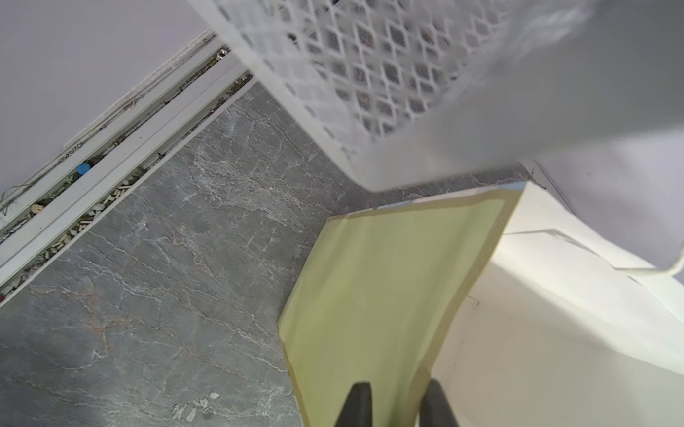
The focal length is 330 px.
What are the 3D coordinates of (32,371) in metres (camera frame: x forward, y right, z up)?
(0.292, -0.232, -0.112)

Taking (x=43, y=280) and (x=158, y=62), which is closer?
(x=43, y=280)

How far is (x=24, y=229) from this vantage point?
1.025 ft

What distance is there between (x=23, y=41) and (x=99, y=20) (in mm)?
47

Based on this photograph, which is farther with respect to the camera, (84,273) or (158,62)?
(158,62)

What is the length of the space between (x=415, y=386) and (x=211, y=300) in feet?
0.896

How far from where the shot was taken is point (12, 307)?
291 mm

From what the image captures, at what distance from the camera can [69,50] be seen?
10.78 inches

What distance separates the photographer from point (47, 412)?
0.293 metres

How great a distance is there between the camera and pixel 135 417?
30.6 cm

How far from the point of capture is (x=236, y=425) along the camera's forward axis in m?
0.323

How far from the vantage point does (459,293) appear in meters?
0.088

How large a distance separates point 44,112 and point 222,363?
0.781 ft

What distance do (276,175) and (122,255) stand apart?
14.1 cm

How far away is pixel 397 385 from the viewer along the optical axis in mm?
92

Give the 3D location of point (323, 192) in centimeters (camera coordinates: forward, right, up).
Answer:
(34.8, -1.6, 2.0)

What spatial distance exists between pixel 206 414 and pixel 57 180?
9.16 inches

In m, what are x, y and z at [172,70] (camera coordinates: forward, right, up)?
(0.352, -0.163, 0.132)

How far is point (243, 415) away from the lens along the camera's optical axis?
32.5cm
